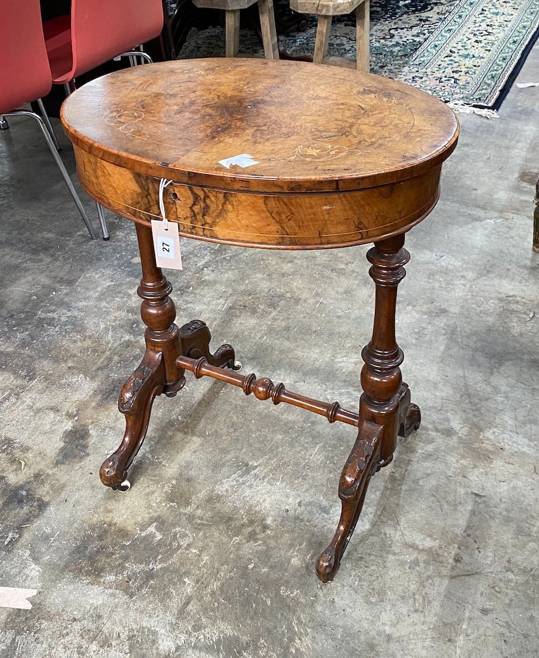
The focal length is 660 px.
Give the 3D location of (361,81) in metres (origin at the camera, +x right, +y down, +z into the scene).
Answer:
(0.19, -0.51, 1.34)

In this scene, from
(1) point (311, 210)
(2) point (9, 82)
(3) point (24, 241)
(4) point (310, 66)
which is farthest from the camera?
(3) point (24, 241)

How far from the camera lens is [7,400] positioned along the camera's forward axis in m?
1.79

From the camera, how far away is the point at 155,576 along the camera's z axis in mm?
1328

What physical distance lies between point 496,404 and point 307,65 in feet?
3.22

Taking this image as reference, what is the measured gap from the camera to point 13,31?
2010mm

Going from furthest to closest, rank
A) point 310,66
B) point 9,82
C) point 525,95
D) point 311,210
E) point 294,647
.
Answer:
1. point 525,95
2. point 9,82
3. point 310,66
4. point 294,647
5. point 311,210

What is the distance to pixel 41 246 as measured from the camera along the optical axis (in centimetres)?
249

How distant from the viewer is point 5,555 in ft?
4.55

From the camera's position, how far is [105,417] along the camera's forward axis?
1.74 meters

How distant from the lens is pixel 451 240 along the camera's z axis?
8.10ft

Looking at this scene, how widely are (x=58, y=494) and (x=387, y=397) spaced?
2.60ft

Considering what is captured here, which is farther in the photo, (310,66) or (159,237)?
(310,66)

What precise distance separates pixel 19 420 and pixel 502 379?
131cm

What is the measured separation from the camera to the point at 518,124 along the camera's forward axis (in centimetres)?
332

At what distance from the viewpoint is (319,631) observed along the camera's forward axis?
4.02ft

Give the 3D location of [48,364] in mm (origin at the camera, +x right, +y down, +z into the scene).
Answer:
(-649, 104, 1922)

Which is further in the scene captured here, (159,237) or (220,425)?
(220,425)

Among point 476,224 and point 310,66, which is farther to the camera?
point 476,224

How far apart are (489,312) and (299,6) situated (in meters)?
2.20

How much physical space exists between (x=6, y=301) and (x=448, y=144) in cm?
164

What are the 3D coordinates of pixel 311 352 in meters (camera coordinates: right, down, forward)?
(0.12, 0.07, 1.94)

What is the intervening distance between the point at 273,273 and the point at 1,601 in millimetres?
1364
